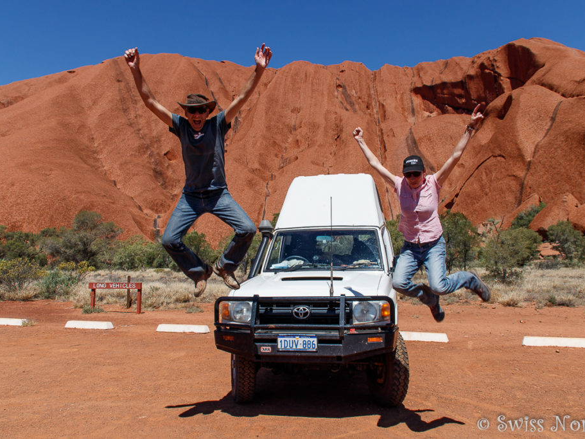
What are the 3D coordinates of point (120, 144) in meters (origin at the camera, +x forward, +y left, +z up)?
(63.48, 23.26, 10.17)

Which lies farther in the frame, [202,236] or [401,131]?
[401,131]

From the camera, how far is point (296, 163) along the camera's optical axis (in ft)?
203

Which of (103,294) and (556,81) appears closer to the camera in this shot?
(103,294)

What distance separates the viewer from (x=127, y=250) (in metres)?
34.8

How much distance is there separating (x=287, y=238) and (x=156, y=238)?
157 ft

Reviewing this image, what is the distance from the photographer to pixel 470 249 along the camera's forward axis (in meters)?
24.6

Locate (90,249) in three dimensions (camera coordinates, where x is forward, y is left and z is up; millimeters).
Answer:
(29423, 12611, -1850)

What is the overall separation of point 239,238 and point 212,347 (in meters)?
4.13

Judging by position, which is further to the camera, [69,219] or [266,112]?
[266,112]

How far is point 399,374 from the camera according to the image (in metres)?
4.80

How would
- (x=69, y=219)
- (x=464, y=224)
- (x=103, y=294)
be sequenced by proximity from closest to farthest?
(x=103, y=294)
(x=464, y=224)
(x=69, y=219)

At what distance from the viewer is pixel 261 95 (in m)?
71.3

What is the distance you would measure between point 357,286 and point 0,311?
1285 centimetres

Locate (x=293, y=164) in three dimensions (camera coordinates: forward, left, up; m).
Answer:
(61.87, -0.10, 7.28)

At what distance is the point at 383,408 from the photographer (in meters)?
5.00

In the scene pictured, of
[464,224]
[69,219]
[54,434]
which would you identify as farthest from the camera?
[69,219]

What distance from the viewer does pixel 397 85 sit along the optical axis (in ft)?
243

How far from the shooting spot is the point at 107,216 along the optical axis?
50.8 meters

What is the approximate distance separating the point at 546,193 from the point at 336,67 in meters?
37.4

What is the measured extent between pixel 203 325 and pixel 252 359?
5830mm

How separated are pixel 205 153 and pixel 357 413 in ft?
10.3

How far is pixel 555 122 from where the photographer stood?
52.6m
